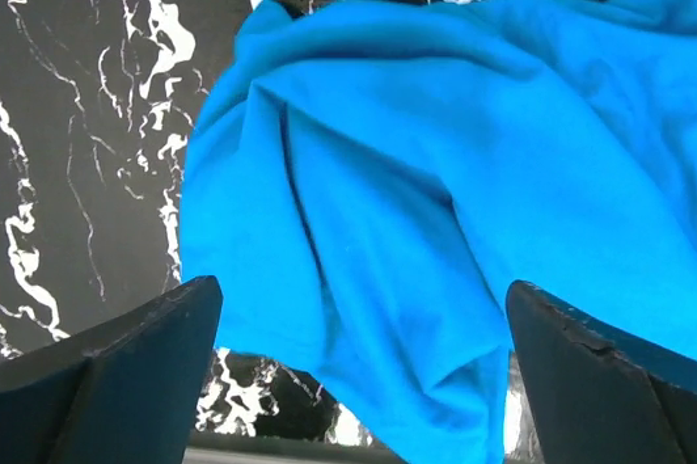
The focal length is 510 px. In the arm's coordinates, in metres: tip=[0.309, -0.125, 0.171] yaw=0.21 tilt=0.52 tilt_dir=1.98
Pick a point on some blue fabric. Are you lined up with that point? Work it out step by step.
Blue fabric: pixel (398, 160)
Going straight down, the gripper lands at: (393, 184)
Gap right in the image: about 0.002 m
Gap up in the image: about 0.013 m
Image right, in the arm's axes = (cos(yaw), sin(yaw)) = (cos(0.21), sin(0.21)) = (0.978, 0.208)
Image up, in the arm's axes = (-sin(yaw), cos(yaw)) = (-0.208, 0.978)
Move = gap right * image right + gap up * image up = 0.002 * (0.978, 0.208) + 0.013 * (-0.208, 0.978) = (-0.001, 0.013) m
Goal = tip + move = (0.309, -0.125) + (-0.001, 0.013) = (0.308, -0.112) m
Length of the move = sqrt((-0.001)^2 + 0.013^2) = 0.013 m
Lined up (within 0.02 m)? 0.013 < 0.02, so yes
